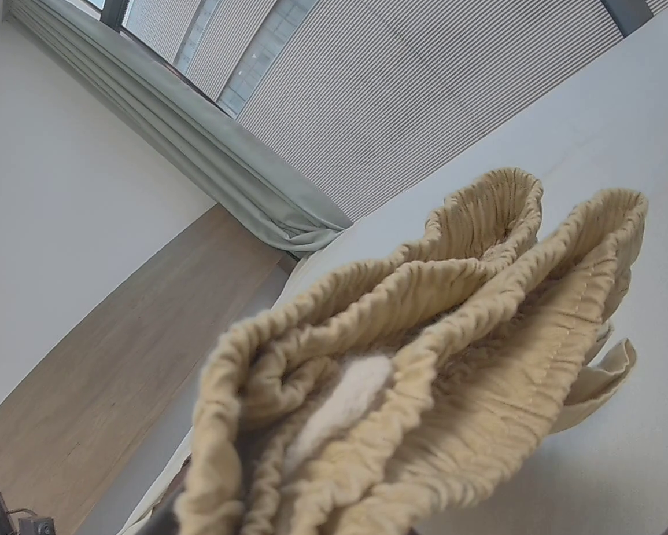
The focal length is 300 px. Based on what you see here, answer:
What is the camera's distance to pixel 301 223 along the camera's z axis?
49.21 inches

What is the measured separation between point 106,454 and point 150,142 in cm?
129.1

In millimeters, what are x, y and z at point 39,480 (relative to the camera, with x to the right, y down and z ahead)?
(-767, 580, 439)

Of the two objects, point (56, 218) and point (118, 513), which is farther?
point (56, 218)

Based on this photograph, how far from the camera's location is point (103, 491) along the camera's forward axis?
1.769 ft

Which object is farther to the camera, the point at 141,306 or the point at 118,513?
the point at 141,306

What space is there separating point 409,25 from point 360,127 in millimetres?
401

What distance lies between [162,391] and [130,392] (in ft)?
0.332

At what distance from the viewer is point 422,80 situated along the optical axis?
94.5 cm

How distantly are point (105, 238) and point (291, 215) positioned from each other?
743mm

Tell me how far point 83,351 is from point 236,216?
79.8cm

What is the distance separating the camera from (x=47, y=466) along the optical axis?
0.473 metres

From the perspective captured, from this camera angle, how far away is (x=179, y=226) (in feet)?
3.673

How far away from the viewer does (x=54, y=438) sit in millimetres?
523

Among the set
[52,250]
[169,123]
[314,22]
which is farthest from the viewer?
[169,123]

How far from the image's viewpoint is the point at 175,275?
100.0cm

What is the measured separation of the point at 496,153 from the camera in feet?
2.306

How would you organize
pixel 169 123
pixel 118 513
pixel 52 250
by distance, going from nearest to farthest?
pixel 118 513 → pixel 52 250 → pixel 169 123

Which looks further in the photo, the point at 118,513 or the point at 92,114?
the point at 92,114

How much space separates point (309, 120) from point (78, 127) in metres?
1.051

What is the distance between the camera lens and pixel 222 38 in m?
1.021

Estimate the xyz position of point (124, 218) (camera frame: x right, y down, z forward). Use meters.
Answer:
(-0.800, -0.203, 0.978)

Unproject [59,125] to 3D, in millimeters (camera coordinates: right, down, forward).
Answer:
(-1184, -673, 921)
